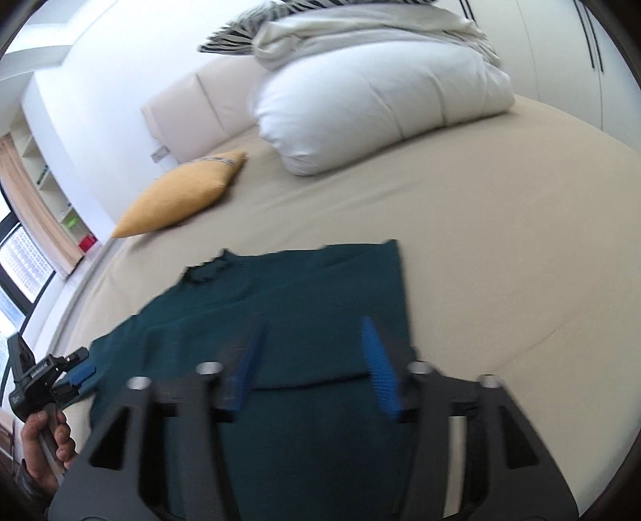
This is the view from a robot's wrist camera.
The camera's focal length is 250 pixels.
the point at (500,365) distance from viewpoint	14.1 cm
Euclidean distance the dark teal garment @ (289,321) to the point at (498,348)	20.8 cm
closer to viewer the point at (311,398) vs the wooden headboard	not in view
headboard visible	yes
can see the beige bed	yes
